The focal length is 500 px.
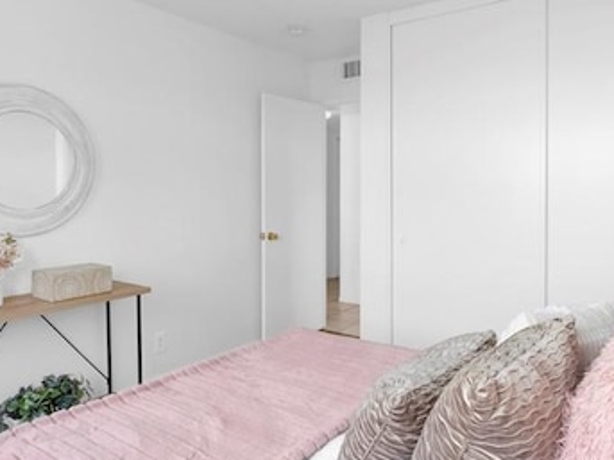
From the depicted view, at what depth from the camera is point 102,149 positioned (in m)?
2.98

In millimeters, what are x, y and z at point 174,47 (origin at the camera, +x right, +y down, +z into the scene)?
(-915, -1267, 3351)

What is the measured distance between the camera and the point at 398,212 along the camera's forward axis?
3390 mm

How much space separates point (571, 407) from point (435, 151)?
244cm

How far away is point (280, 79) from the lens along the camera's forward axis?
425 centimetres

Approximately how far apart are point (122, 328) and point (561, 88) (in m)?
2.97

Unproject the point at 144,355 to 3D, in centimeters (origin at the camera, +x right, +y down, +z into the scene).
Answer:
(-107, 81, 331)

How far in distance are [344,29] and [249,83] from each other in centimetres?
87

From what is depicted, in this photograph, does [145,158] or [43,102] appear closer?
[43,102]

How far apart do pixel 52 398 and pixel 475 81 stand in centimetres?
295

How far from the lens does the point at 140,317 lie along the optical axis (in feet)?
10.1

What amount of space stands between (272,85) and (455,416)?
367 cm

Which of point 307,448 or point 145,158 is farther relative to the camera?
point 145,158

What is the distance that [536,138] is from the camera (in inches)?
113

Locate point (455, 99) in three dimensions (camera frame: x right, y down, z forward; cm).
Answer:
(94, -84, 313)

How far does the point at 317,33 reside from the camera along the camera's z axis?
12.2 ft

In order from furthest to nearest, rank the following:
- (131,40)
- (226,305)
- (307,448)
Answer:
1. (226,305)
2. (131,40)
3. (307,448)

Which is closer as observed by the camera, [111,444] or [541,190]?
[111,444]

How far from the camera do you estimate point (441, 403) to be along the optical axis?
1.00 m

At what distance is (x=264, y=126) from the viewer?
391 centimetres

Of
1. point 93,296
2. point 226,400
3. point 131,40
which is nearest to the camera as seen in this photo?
point 226,400

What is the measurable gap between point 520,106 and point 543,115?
141 millimetres

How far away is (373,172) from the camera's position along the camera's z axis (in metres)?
3.47
